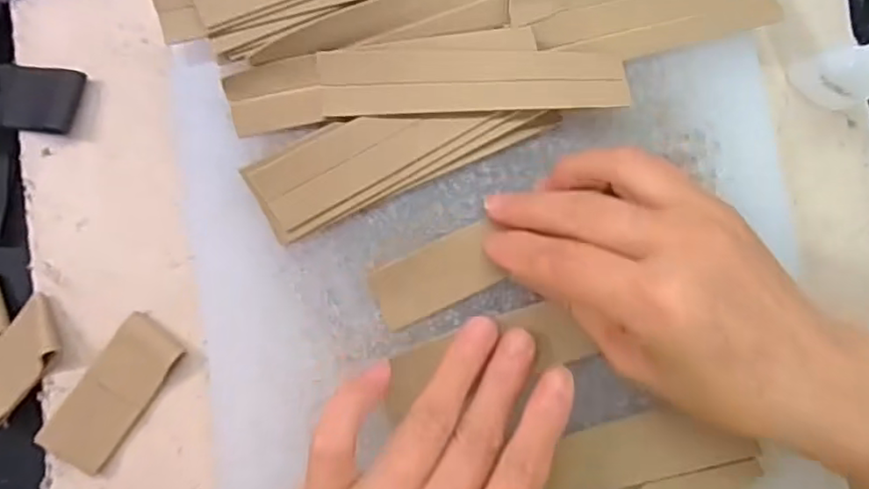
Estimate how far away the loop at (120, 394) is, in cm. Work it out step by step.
Opposite edges: (163, 327), (63, 462)
Actual size: about 6.9 cm
Apparent size = sqrt((163 - 63)^2 + (462 - 327)^2) = 168 px
Focal length: about 620 px
Distance = focal length * actual size / apparent size = 620 * 6.9 / 168 = 25.5 cm
